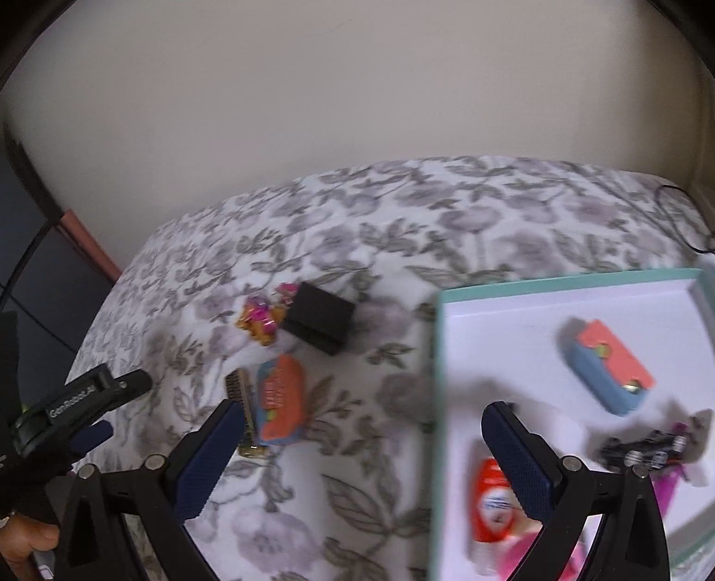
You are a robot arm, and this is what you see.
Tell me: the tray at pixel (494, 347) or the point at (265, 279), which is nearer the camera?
the tray at pixel (494, 347)
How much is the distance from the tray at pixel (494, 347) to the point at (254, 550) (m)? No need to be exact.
0.24 metres
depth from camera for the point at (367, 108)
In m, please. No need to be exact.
0.37 metres
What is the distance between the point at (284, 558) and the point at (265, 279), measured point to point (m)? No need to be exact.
0.28 metres
